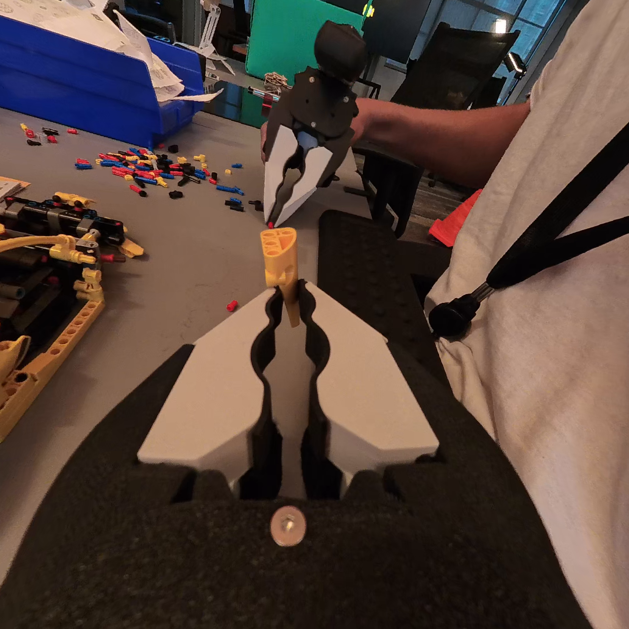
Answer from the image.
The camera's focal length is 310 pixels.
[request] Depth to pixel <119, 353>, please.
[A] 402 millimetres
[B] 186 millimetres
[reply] B
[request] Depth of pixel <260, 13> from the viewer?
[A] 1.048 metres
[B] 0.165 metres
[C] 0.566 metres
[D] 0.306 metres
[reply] A
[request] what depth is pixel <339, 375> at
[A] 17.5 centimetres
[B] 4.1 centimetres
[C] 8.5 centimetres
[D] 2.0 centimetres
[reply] C
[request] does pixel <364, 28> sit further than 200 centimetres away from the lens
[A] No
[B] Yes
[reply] B
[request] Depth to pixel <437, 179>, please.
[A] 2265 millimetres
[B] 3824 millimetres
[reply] B
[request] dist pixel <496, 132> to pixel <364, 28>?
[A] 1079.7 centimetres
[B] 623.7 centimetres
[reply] B
